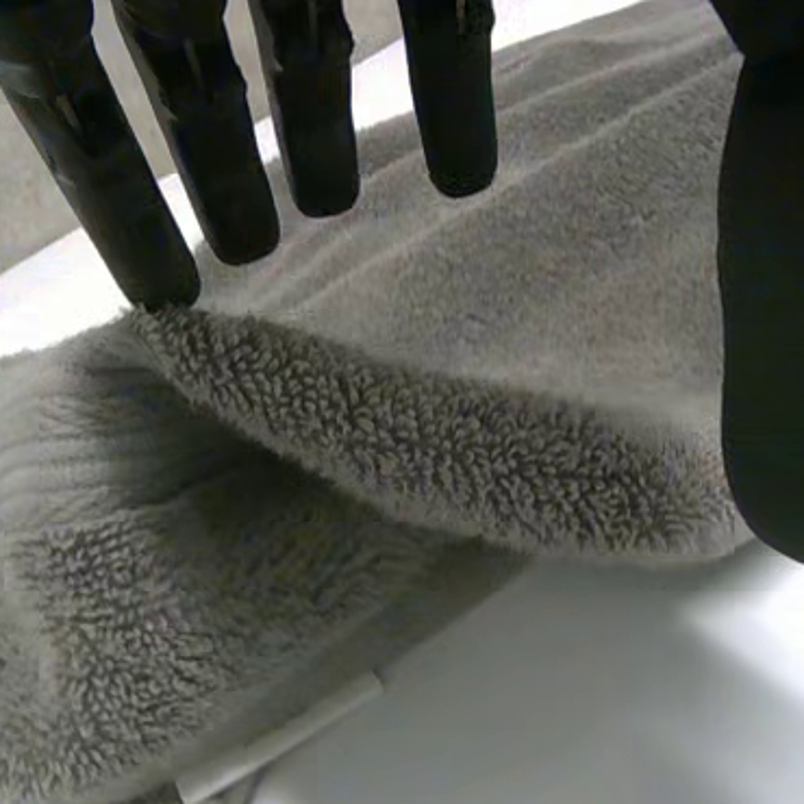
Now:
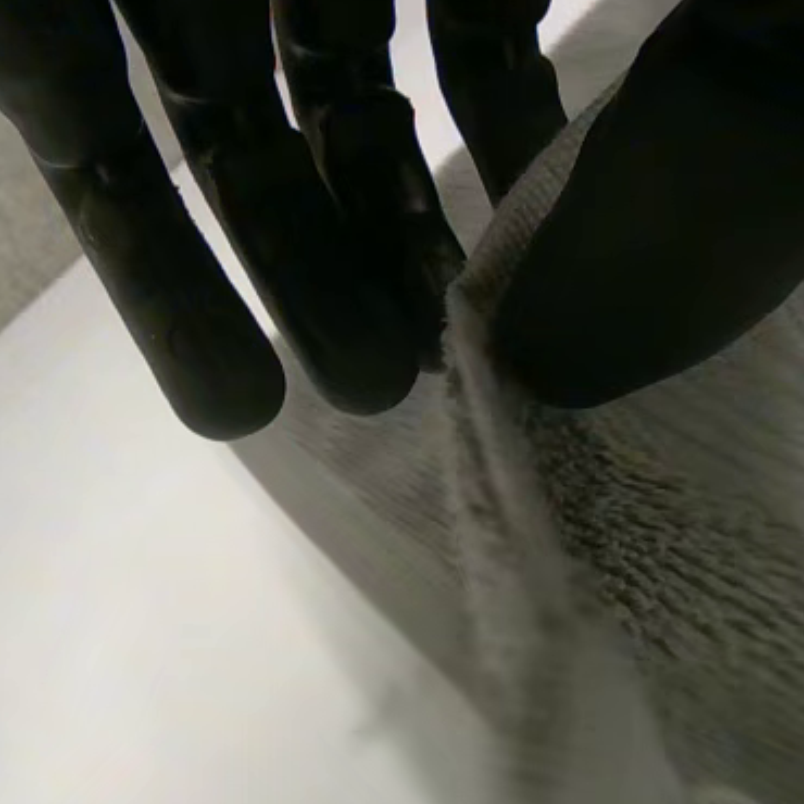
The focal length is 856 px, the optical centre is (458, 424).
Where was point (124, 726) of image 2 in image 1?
out of view
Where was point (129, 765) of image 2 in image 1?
out of view
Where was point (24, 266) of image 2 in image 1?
out of view
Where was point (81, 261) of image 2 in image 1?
out of view
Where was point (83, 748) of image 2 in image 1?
out of view
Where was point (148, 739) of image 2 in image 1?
out of view
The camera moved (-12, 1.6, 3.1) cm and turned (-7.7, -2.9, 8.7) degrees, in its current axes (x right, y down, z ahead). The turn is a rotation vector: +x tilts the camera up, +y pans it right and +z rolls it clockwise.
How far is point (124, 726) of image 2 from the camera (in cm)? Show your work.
Match in image 1: out of view, so can't triangulate
Depth ≈ 29.2 cm
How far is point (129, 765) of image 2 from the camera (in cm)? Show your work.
Match in image 1: out of view, so can't triangulate
Depth ≈ 27.8 cm
